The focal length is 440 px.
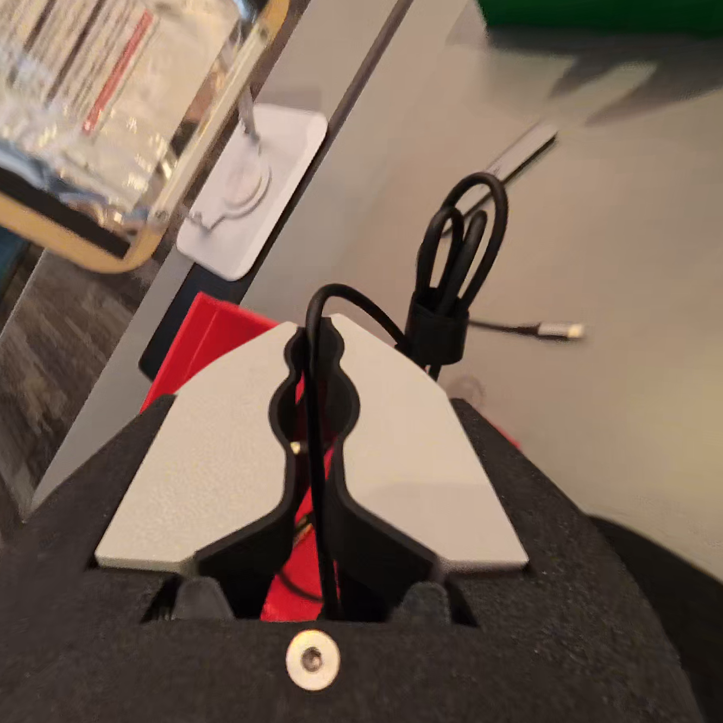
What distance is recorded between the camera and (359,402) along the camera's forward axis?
94 millimetres

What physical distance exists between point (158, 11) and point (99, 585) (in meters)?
0.462

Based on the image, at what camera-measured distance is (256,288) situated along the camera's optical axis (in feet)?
1.662

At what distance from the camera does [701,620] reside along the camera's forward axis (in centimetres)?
26.7

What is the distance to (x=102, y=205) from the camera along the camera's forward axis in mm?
374

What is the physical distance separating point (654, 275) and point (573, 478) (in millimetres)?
156

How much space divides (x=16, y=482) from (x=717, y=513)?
2511mm

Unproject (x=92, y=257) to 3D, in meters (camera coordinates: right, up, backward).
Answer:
(-0.254, 0.098, -0.384)

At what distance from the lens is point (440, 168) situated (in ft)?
1.427

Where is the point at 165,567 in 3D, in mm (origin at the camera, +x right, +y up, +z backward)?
(-28, -29, -60)

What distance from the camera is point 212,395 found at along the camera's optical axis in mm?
92

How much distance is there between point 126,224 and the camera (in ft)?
1.272

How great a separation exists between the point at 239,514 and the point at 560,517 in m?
0.051

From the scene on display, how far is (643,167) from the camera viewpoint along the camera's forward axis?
0.356m

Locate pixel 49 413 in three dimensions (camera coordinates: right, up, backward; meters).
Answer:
(-1.476, -0.239, -1.923)

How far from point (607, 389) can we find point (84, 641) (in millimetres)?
347

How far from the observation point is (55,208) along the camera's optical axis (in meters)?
0.356

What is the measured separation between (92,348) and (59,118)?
184.1cm
